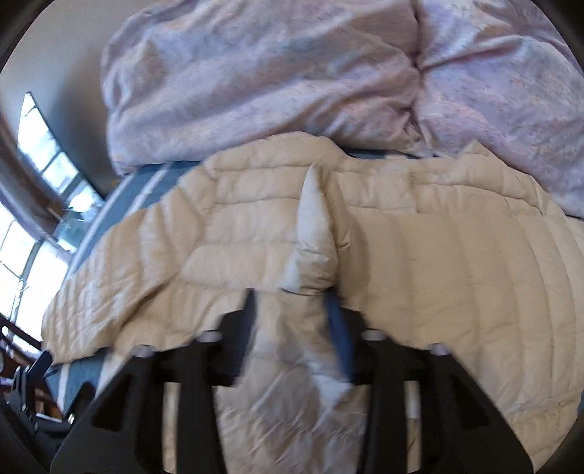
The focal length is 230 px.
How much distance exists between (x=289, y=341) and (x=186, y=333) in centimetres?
8.7

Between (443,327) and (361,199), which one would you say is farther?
(361,199)

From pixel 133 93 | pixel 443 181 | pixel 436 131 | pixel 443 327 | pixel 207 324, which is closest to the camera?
pixel 443 327

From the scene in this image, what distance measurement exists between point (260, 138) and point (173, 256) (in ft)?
0.583

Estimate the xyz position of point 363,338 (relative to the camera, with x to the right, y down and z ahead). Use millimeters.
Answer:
(29, 41, 79)

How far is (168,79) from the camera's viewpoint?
0.255m

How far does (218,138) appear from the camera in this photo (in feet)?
0.935

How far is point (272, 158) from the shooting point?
225 millimetres

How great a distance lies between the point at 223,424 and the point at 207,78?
1.228 ft

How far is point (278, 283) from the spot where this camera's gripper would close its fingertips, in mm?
32

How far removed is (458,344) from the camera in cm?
11.0

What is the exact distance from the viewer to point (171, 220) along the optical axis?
223mm

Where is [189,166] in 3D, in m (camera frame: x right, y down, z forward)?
(-0.171, -0.118, 0.338)

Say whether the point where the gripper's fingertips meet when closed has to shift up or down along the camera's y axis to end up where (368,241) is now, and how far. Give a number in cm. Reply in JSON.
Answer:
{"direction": "up", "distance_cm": 3.2}

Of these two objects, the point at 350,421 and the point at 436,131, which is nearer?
the point at 350,421

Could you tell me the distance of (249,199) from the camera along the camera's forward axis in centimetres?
21.0

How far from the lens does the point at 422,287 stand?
0.141 m

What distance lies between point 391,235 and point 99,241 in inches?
14.79

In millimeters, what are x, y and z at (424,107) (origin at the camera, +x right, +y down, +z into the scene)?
(163, -159, 206)

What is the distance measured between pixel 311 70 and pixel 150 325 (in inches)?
12.64

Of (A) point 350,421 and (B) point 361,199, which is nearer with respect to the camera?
(A) point 350,421

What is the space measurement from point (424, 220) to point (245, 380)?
0.602 feet

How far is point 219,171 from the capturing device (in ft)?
0.785

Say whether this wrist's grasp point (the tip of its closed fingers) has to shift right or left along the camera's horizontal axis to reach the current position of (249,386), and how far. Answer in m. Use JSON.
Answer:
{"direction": "left", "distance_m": 0.028}

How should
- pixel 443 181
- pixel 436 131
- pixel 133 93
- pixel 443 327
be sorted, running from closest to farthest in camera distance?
pixel 443 327, pixel 443 181, pixel 436 131, pixel 133 93

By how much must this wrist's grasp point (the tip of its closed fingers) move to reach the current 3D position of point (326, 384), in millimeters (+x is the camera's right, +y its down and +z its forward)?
(19, 46, -25)

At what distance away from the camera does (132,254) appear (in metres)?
0.208
